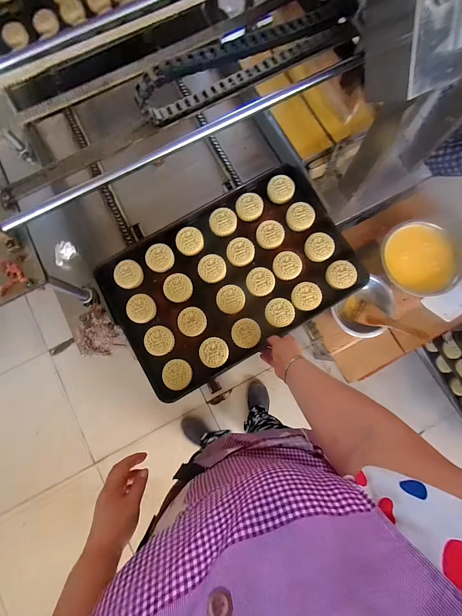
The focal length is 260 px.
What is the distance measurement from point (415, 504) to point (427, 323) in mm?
879

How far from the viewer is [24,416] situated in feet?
4.200

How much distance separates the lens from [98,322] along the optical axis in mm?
665

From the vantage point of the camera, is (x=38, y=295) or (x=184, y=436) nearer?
(x=184, y=436)

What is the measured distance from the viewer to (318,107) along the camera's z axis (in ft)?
2.283

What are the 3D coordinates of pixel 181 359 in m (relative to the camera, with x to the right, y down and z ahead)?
(-0.121, 0.125, 0.645)

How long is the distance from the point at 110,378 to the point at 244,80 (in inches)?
56.43

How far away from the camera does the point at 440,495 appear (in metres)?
0.197

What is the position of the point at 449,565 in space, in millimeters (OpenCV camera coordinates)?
(127, 150, 154)

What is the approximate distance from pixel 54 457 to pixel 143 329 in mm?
1131

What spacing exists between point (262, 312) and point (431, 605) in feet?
1.801

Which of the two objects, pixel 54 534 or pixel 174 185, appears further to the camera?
pixel 54 534

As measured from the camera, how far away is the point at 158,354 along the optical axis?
641 millimetres

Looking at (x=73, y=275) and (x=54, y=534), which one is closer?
(x=73, y=275)

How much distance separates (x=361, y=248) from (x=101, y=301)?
812 millimetres

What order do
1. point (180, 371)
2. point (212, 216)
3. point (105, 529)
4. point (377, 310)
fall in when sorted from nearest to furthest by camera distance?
1. point (105, 529)
2. point (180, 371)
3. point (212, 216)
4. point (377, 310)

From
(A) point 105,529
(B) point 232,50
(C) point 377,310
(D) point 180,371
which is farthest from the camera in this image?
(C) point 377,310

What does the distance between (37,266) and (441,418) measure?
1.634m

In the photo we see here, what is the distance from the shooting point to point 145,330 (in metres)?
0.651

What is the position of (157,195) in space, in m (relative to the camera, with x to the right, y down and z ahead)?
(-0.223, -0.343, 0.807)

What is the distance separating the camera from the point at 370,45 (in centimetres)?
44.9

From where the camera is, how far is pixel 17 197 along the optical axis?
0.531 metres

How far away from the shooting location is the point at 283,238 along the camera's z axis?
693mm
